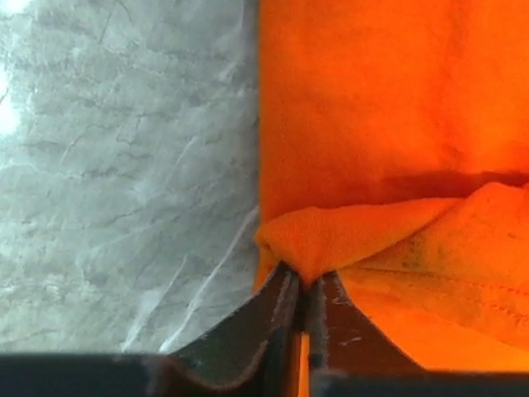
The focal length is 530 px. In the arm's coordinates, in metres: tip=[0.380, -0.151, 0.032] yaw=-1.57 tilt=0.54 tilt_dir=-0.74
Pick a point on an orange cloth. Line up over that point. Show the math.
Orange cloth: pixel (513, 66)
Where the gripper would land: (291, 239)
Offset right in the image ≈ 0.067 m
Offset up in the image ≈ 0.049 m
Image right, in the arm's axes = (cos(yaw), sin(yaw)) = (cos(-1.57), sin(-1.57)) = (0.001, -1.000)
Image up, in the arm's axes = (-sin(yaw), cos(yaw)) = (1.000, 0.001)
Move = offset right * image right + offset up * image up = 0.067 * (0.001, -1.000) + 0.049 * (1.000, 0.001) = (0.049, -0.067) m
New position = tip + move = (0.380, -0.151) + (0.049, -0.067) = (0.429, -0.218) m
Distance to move = sqrt(0.049^2 + (-0.067)^2) = 0.083 m
Already lined up (within 0.02 m)? 0.083 >= 0.02, so no
